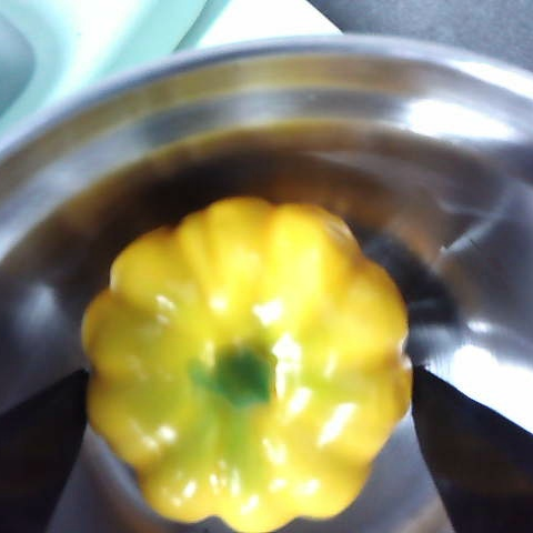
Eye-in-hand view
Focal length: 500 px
Centering the claw on the pumpkin @ (248, 355) means moving it 0.1 cm to the left and 2.1 cm up.
